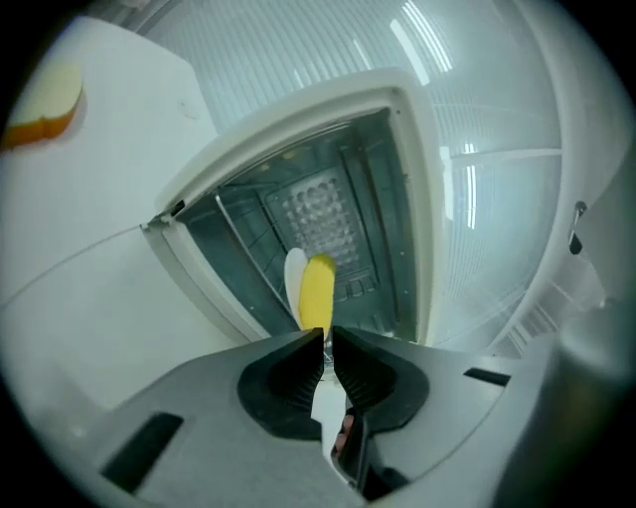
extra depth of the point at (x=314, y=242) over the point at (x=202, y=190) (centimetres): 27.5
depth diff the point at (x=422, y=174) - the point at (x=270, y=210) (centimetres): -23.5
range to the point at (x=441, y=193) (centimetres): 9.4
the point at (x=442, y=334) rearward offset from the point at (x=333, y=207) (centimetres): 38.7
